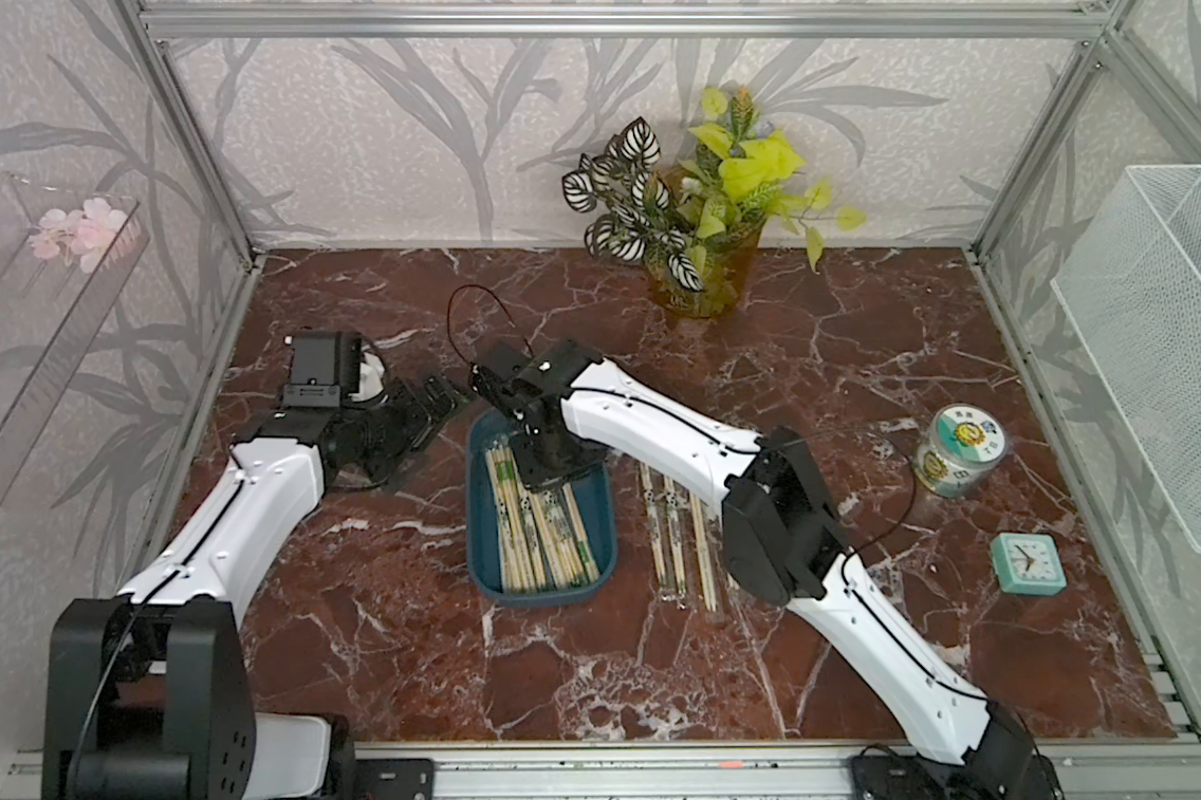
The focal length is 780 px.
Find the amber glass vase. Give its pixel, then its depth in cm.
(721, 266), 118.4 cm
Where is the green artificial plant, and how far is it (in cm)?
(706, 215), 96.9 cm
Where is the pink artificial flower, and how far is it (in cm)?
(100, 237), 77.0 cm
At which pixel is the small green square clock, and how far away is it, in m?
(1022, 564), 0.882 m
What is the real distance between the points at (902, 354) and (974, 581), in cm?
32.6
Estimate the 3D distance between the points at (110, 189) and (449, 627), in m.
0.659
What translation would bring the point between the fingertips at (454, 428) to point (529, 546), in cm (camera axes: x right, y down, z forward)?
8.2, 14.2, 3.1
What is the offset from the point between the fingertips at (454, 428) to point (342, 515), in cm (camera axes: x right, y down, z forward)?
-14.7, 11.5, 6.9
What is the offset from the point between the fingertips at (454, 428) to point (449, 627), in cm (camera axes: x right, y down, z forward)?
-0.2, 21.7, -1.7
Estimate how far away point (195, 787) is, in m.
0.418
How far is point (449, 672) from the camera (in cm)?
83.1
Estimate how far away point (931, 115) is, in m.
1.102
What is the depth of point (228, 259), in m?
1.240
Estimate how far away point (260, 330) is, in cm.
114.2
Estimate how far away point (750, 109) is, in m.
1.028
